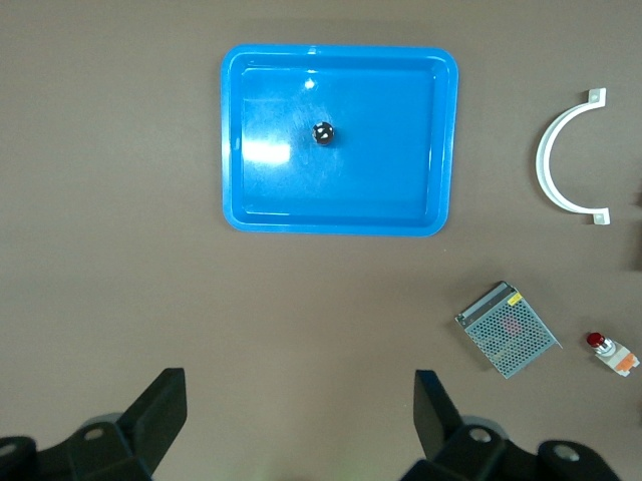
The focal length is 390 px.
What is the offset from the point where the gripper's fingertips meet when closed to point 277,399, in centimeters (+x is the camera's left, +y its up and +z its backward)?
(7.0, -20.2, -49.8)

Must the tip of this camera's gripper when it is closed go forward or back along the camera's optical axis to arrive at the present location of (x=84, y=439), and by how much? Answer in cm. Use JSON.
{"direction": "back", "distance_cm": 6.3}

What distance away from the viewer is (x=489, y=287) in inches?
24.52

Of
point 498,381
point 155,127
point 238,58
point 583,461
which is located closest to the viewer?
point 583,461

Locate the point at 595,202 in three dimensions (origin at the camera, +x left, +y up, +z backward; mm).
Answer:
(-420, 65, -597)

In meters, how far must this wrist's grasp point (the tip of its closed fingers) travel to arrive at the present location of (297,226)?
0.431

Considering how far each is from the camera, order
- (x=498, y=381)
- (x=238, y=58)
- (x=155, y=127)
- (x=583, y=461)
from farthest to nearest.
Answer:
(x=498, y=381), (x=155, y=127), (x=238, y=58), (x=583, y=461)

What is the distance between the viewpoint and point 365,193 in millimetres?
601

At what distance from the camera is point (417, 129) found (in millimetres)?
583

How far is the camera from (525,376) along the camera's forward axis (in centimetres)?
64.7

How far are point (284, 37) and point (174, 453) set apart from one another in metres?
0.715

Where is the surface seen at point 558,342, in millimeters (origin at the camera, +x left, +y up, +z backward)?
(-363, -151, -598)

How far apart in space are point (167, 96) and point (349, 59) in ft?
0.912

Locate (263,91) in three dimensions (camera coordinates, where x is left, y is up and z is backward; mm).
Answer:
(91, 229, -578)

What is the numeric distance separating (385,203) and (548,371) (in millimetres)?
395

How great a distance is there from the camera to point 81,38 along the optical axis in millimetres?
571

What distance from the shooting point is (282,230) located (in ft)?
1.923

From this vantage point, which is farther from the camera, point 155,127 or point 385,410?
point 385,410

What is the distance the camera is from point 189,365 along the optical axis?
2.147 feet

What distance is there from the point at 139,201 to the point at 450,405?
60.0 cm

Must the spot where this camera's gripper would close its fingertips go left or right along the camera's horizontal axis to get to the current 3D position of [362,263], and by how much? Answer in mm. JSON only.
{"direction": "right", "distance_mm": 71}

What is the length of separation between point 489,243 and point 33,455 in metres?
0.613

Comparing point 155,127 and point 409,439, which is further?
point 409,439

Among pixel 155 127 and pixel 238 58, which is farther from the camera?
pixel 155 127

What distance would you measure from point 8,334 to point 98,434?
0.729m

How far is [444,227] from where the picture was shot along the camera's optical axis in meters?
0.608

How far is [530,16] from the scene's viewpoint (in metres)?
0.555
